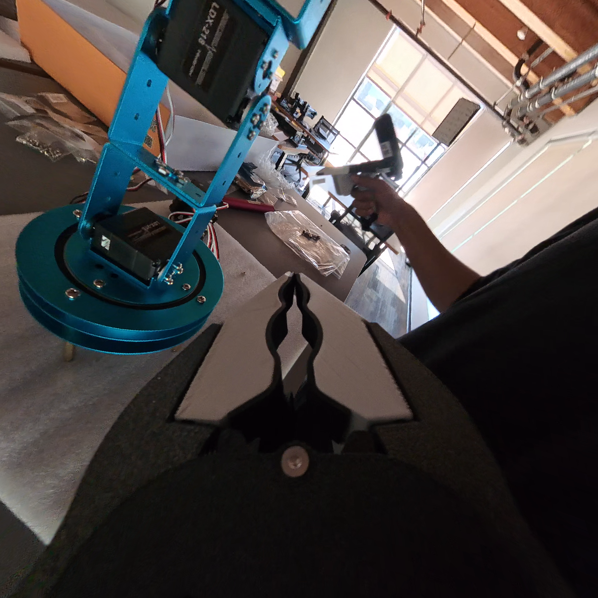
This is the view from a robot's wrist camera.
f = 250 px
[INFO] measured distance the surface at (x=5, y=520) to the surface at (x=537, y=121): 6866 millimetres
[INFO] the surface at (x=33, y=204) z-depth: 241 millimetres
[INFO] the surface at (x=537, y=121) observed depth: 4383 millimetres
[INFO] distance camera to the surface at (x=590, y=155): 2766 millimetres
